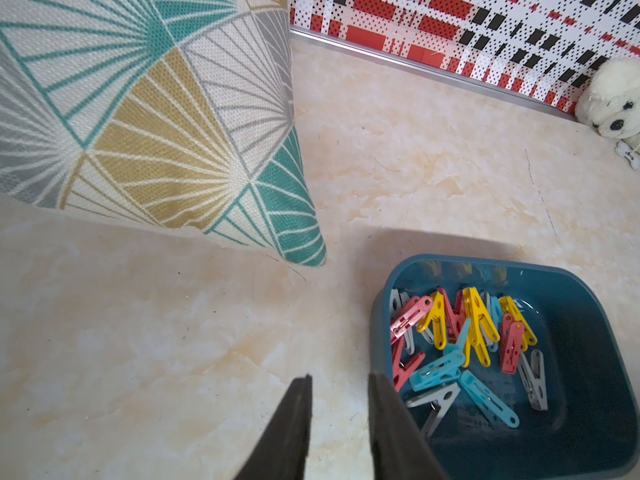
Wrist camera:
fingertip distance (the cushion seen at (122,112)):
0.162 meters
the yellow clothespin seen at (506,302) left-right relation to gripper:
right
depth to the yellow clothespin seen at (506,302):
0.314 meters
